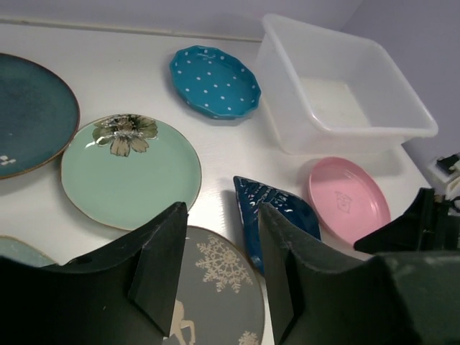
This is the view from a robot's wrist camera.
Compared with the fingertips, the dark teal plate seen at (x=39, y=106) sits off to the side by 10.8 inches to the left.
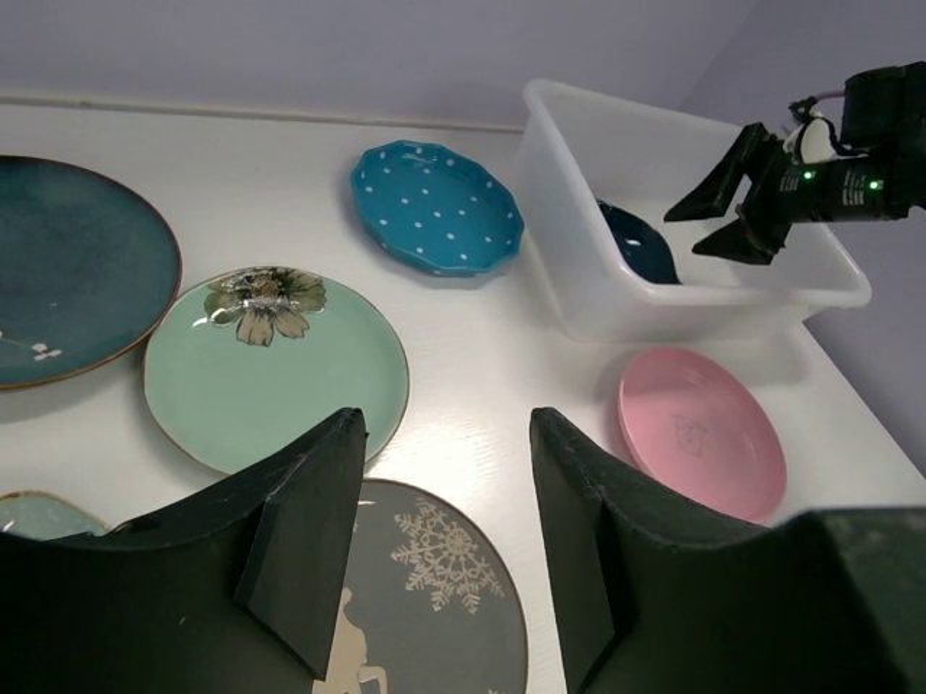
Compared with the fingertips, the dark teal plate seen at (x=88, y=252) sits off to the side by 11.3 inches to the left.
